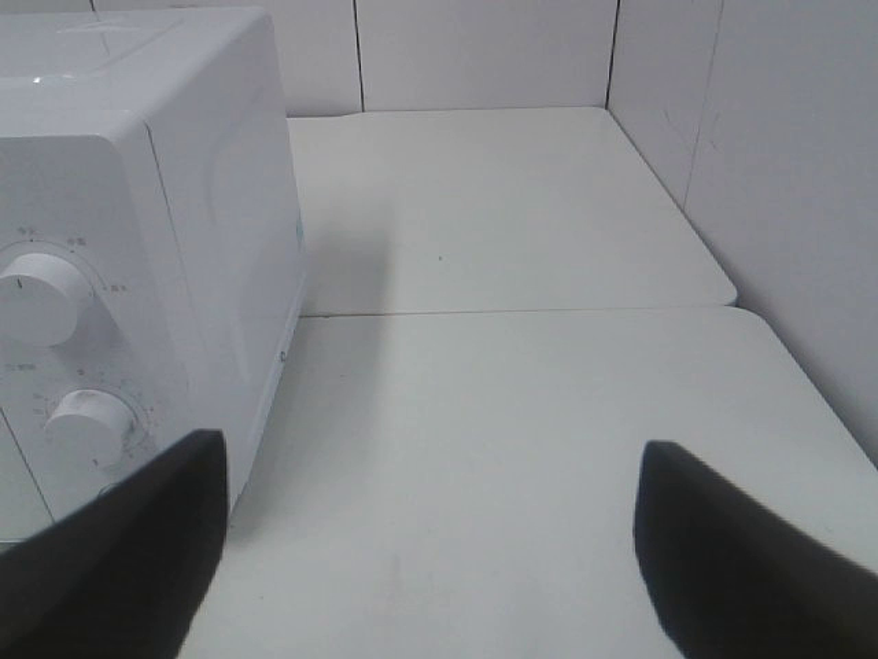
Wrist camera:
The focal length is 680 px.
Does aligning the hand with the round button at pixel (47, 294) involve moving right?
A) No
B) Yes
A
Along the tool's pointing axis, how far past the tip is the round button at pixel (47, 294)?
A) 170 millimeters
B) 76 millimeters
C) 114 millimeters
A
